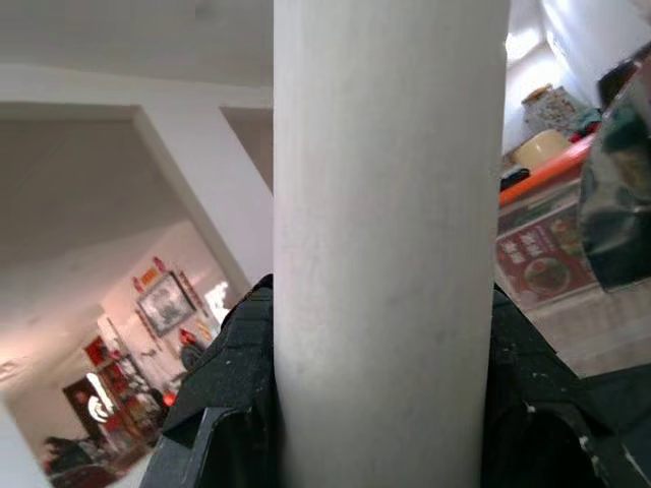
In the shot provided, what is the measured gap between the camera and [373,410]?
0.188ft

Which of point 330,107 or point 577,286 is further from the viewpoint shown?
point 577,286

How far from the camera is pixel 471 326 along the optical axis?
0.059 metres

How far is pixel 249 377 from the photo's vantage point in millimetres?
61

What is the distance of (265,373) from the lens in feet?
0.206

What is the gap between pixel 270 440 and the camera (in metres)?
0.061

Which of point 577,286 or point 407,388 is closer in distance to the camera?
point 407,388

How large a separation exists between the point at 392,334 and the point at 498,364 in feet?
0.066

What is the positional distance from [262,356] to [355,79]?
4.3 cm

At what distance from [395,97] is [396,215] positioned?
15mm

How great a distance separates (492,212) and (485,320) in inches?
0.64

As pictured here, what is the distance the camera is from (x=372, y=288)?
0.055 metres

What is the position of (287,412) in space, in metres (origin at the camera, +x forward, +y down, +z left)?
(0.063, 0.027, 0.006)

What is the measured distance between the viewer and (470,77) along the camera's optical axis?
0.182 ft

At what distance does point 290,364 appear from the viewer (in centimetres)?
6.2

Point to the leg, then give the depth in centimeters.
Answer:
(392, 245), 5.5 centimeters

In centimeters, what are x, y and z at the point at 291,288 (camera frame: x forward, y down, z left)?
(6.1, 0.7, 0.5)
